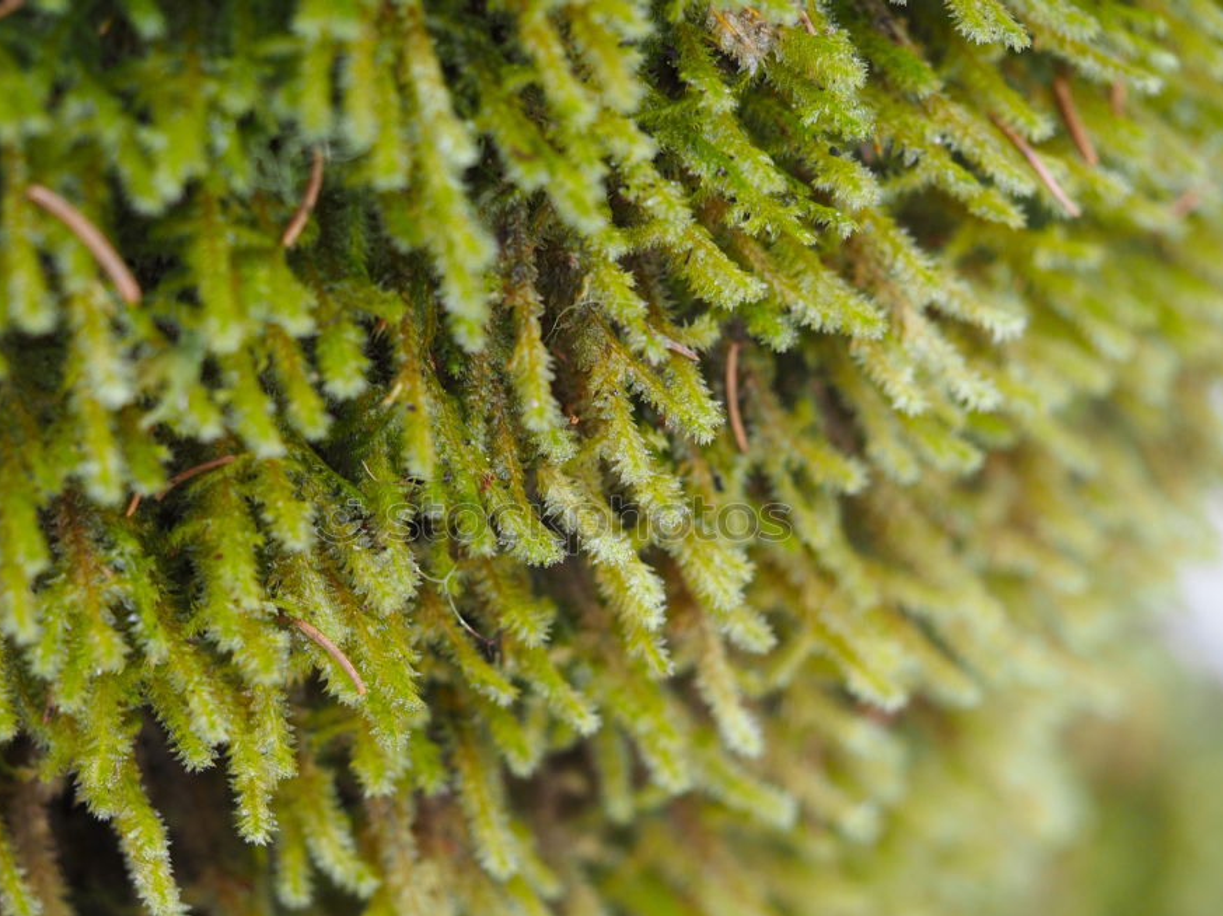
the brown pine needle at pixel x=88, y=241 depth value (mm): 109
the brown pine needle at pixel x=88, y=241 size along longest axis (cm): 1.4
